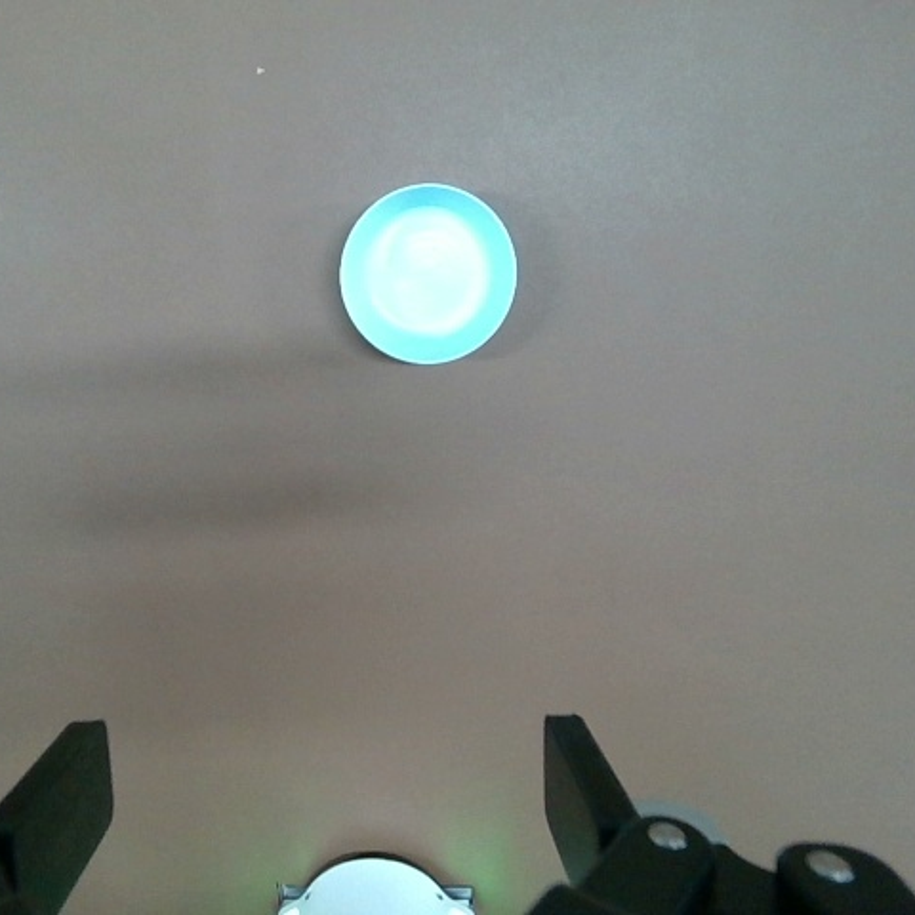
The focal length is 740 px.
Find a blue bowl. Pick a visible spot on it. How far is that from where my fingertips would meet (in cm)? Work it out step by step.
Where the fingertips would meet: pixel (328, 729), depth ~ 16.4 cm
Blue bowl: pixel (427, 269), depth ~ 54.5 cm
Ahead = object depth - fingertip depth = 54.5 - 16.4 = 38.1 cm
Right of the fingertips ~ 4.9 cm
Down from the fingertips ~ -20.1 cm
Distance = sqrt(ahead**2 + right**2 + down**2) = sqrt(38.1**2 + 4.9**2 + (-20.1)**2) = 43.4 cm
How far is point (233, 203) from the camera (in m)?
0.54
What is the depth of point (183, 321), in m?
0.57
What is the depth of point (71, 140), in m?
0.53
